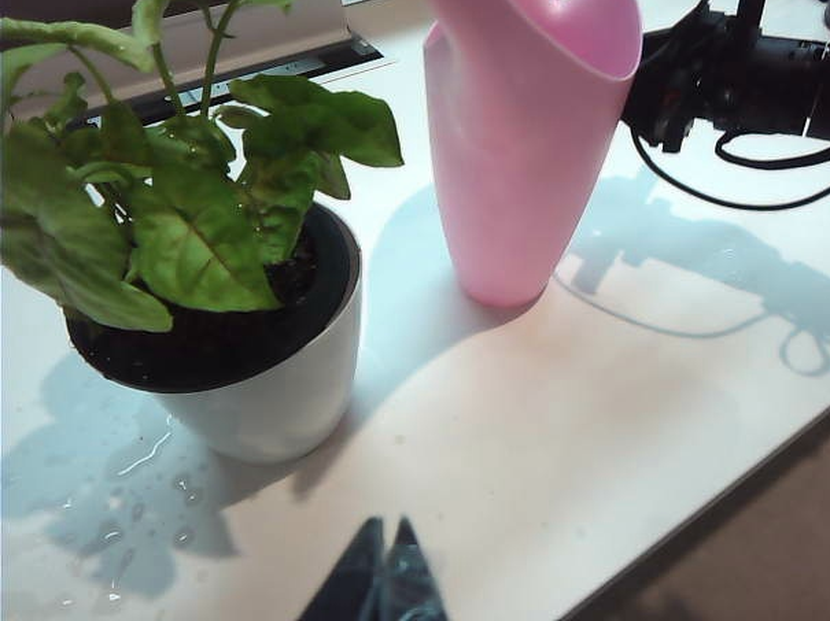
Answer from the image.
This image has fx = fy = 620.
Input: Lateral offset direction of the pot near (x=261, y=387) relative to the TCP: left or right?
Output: Left
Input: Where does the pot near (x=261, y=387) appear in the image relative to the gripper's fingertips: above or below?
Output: Above
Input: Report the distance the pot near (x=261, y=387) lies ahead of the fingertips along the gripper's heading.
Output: 0.163 m
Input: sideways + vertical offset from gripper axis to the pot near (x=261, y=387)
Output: Left by 0.079 m and down by 0.096 m
